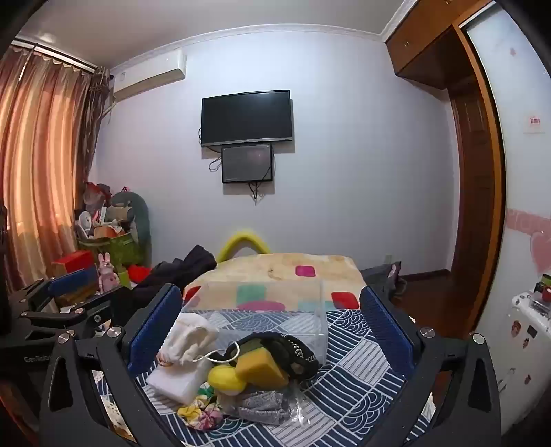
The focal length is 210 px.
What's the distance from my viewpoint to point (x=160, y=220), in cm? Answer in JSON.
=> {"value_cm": 175.2}
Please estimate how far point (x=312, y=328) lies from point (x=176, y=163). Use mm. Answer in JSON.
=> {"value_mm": 1733}
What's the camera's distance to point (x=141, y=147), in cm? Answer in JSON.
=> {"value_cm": 162.9}
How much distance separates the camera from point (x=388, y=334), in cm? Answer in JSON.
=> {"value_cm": 8.0}
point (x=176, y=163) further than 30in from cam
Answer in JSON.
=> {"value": true}
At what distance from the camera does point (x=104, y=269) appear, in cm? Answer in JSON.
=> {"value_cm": 91.0}
